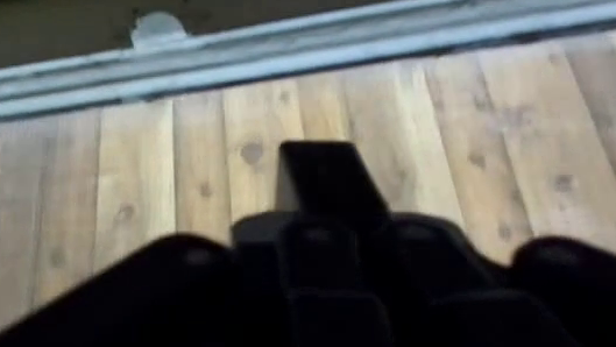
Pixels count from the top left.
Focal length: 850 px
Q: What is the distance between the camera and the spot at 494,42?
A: It's about 0.364 metres away.
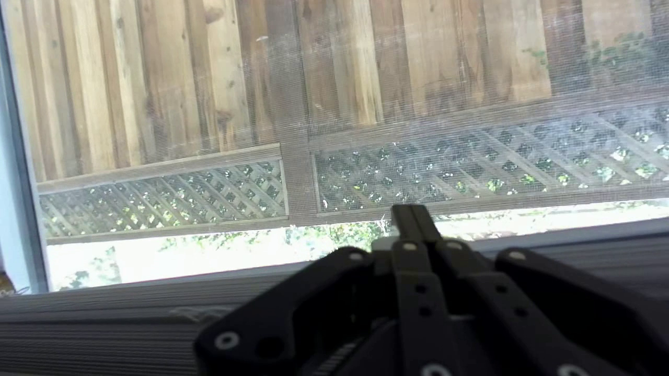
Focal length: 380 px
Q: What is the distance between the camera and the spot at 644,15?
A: It's about 1.246 metres away.
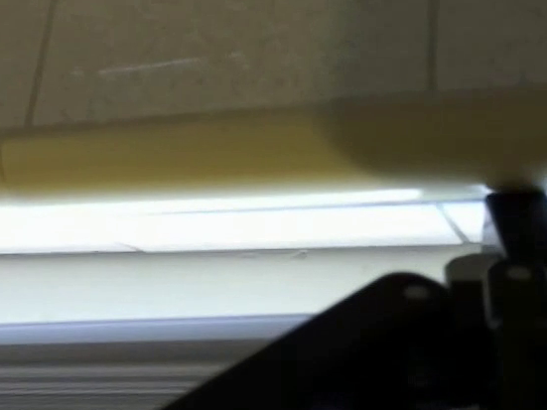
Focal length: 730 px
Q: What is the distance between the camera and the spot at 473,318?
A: It's about 0.120 metres away.
